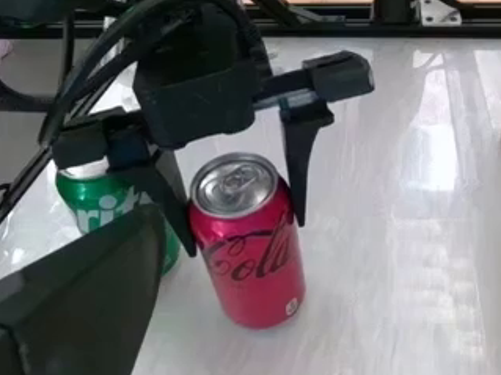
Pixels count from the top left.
Tell which is farther away: the green can @ column 99, row 196 or the red can @ column 242, row 220. the green can
How far should the jaws open to grab the red can @ column 242, row 220? Give it in centimeters. 5.8 centimetres
Can you estimate how long the red can @ column 242, row 220 is? Give it in centimeters. 11.9 centimetres
Please estimate how far the green can @ column 99, row 196 lies from the red can @ column 242, row 220. Give it in centimeters. 11.2 centimetres
